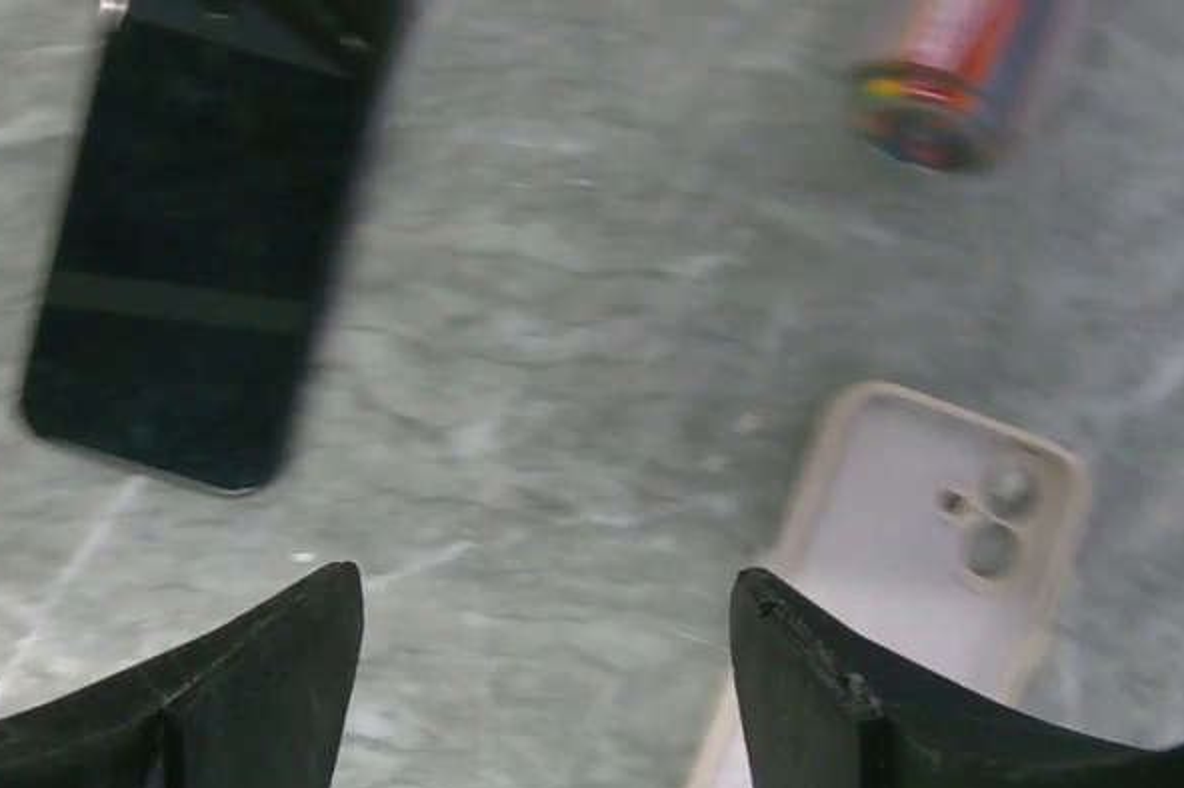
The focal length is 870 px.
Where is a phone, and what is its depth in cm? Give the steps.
Location: (237, 89)
Endpoints: (69, 188), (337, 255)
Apparent size = sqrt((337 - 69)^2 + (255 - 188)^2) = 276 px
Physical size ≈ 7.2 cm
Depth = focal length * physical size / apparent size = 870 * 7.2 / 276 = 22.7 cm
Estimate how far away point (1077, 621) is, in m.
0.253
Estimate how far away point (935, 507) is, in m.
0.248
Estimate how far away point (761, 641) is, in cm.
12.3
